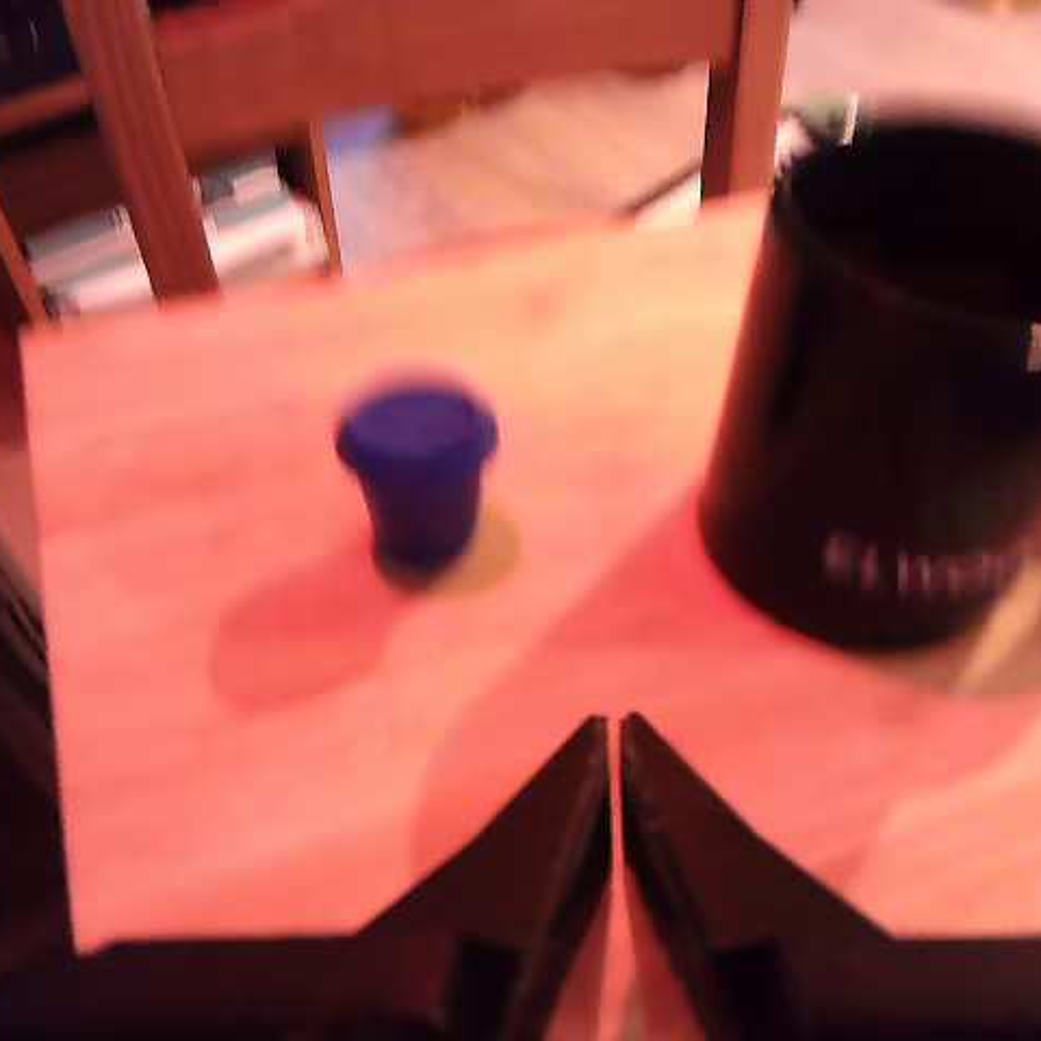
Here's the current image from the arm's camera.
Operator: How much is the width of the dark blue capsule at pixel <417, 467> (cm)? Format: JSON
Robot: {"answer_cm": 3.1}
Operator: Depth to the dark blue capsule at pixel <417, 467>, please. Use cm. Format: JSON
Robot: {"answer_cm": 21.0}
